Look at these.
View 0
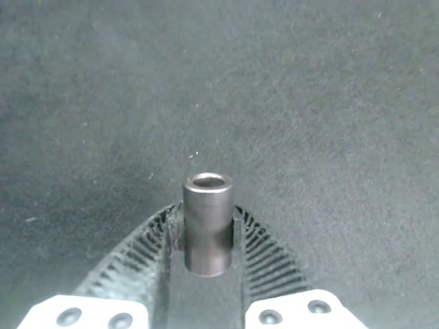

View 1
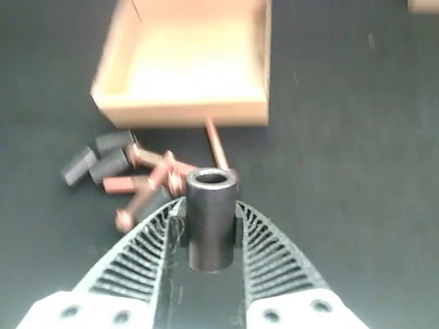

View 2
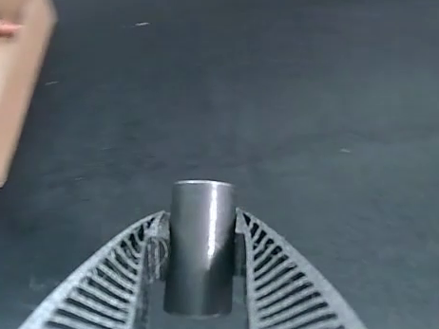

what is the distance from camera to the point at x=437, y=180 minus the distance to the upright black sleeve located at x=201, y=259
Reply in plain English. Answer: Around 0.172 metres deeper.
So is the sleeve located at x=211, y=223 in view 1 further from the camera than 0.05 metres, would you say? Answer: Yes.
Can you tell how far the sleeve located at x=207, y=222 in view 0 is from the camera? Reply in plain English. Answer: Its depth is about 0.115 metres.
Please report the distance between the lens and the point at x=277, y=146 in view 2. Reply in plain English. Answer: The depth is 0.302 metres.
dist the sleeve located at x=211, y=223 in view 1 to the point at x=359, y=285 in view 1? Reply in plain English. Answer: ~0.174 metres
